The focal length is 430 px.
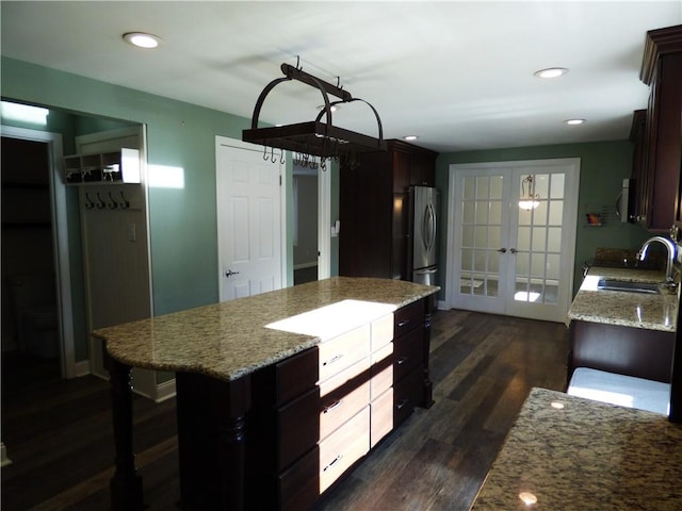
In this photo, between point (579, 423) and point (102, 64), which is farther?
point (102, 64)

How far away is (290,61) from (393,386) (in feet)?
6.48

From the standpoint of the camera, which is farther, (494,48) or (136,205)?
(136,205)

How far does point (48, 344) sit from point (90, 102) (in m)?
2.63

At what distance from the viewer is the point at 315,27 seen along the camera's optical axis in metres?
1.94

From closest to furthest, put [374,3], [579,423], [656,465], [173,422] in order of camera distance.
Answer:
[656,465] → [579,423] → [374,3] → [173,422]

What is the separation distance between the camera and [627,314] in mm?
2285

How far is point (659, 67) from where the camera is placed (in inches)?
81.3

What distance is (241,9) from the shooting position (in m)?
1.79

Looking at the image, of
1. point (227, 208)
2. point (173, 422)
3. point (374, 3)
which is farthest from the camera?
point (227, 208)

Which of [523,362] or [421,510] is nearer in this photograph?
[421,510]

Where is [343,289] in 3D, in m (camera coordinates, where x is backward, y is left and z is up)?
(-3.00, -0.02, -0.23)

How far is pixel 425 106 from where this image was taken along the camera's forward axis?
3.36m

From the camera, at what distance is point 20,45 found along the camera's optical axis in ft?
7.13

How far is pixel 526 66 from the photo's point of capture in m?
2.43

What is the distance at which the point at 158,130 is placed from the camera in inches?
122

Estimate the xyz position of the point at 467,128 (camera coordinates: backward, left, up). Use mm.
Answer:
(-4203, -1227, 1237)

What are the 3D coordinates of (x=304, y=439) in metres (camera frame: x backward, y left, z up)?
(-1.86, 0.16, -0.79)

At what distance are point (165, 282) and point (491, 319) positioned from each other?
4.07 meters

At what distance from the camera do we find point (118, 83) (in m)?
2.79

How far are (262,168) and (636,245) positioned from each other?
4.21m

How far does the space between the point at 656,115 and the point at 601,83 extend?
0.65 m

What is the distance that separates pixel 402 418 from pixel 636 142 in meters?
3.47
